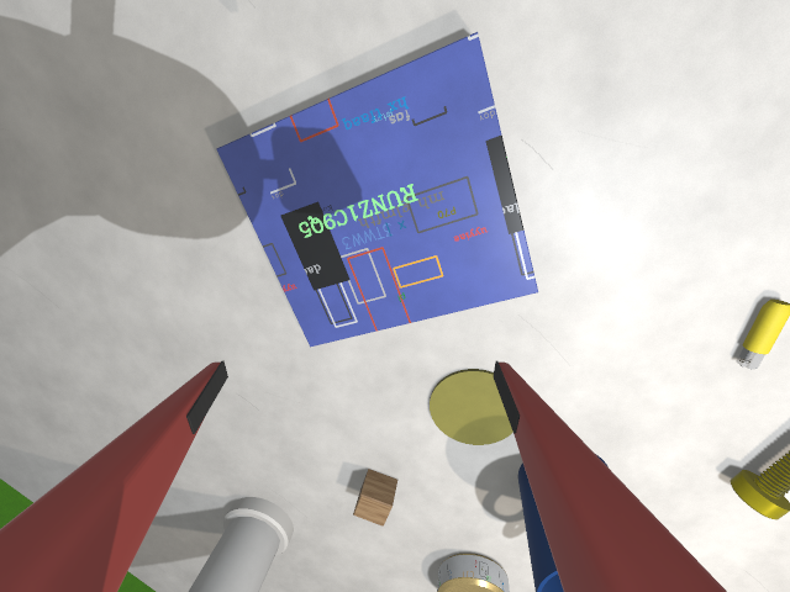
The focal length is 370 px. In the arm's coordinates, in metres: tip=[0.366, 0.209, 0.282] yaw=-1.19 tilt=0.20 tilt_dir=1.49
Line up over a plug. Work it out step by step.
Plug: pixel (764, 333)
Where the gripper would land: (420, 237)
Gap right in the image ≈ 0.263 m
Gap up in the image ≈ -0.063 m
Image right, in the arm's axes = (cos(yaw), sin(yaw)) = (cos(-1.19), sin(-1.19)) = (0.372, -0.928)
Image up, in the arm's axes = (-sin(yaw), cos(yaw)) = (0.928, 0.372)
Move = gap right × image right + gap up × image up = 0.263 × (0.372, -0.928) + (-0.063) × (0.928, 0.372) = (0.039, -0.268) m
New position = tip + move = (0.366, 0.209) + (0.039, -0.268) = (0.405, -0.059) m
Length of the move = √(0.039² + (-0.268)²) = 0.271 m
Already lined up (within 0.02 m)? 0.271 ≥ 0.02, so no
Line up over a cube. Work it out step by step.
Cube: pixel (375, 497)
Where the gripper would land: (420, 237)
Gap right in the image ≈ -0.036 m
Gap up in the image ≈ -0.282 m
Image right, in the arm's axes = (cos(yaw), sin(yaw)) = (cos(-1.19), sin(-1.19)) = (0.372, -0.928)
Image up, in the arm's axes = (-sin(yaw), cos(yaw)) = (0.928, 0.372)
Move = gap right × image right + gap up × image up = -0.036 × (0.372, -0.928) + (-0.282) × (0.928, 0.372) = (-0.275, -0.071) m
New position = tip + move = (0.366, 0.209) + (-0.275, -0.071) = (0.091, 0.138) m
Length of the move = √((-0.275)² + (-0.071)²) = 0.284 m
Already lined up (within 0.02 m)? 0.284 ≥ 0.02, so no
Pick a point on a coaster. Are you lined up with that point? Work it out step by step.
Coaster: pixel (469, 407)
Where the gripper would land: (420, 237)
Gap right in the image ≈ 0.053 m
Gap up in the image ≈ -0.173 m
Image right, in the arm's axes = (cos(yaw), sin(yaw)) = (cos(-1.19), sin(-1.19)) = (0.372, -0.928)
Image up, in the arm's axes = (-sin(yaw), cos(yaw)) = (0.928, 0.372)
Move = gap right × image right + gap up × image up = 0.053 × (0.372, -0.928) + (-0.173) × (0.928, 0.372) = (-0.141, -0.114) m
New position = tip + move = (0.366, 0.209) + (-0.141, -0.114) = (0.225, 0.095) m
Length of the move = √((-0.141)² + (-0.114)²) = 0.181 m
Lined up (within 0.02 m)? 0.181 ≥ 0.02, so no
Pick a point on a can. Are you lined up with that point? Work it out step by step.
Can: pixel (472, 575)
Where the gripper would land: (420, 237)
Gap right in the image ≈ 0.073 m
Gap up in the image ≈ -0.389 m
Image right, in the arm's axes = (cos(yaw), sin(yaw)) = (cos(-1.19), sin(-1.19)) = (0.372, -0.928)
Image up, in the arm's axes = (-sin(yaw), cos(yaw)) = (0.928, 0.372)
Move = gap right × image right + gap up × image up = 0.073 × (0.372, -0.928) + (-0.389) × (0.928, 0.372) = (-0.334, -0.212) m
New position = tip + move = (0.366, 0.209) + (-0.334, -0.212) = (0.032, -0.003) m
Length of the move = √((-0.334)² + (-0.212)²) = 0.396 m
Lined up (within 0.02 m)? 0.396 ≥ 0.02, so no
